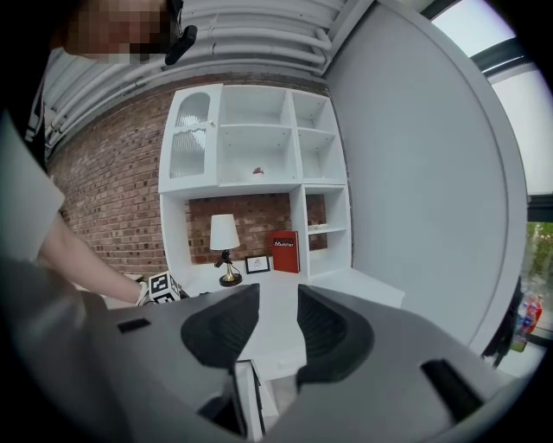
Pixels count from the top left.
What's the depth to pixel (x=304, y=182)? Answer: About 65 cm
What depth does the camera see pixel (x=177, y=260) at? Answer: About 58 cm
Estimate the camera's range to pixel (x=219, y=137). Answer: About 56 cm
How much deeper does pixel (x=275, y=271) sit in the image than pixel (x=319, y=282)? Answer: About 19 cm
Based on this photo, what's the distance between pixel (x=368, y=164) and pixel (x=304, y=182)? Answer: About 64 cm
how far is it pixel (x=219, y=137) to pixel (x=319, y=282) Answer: About 91 cm
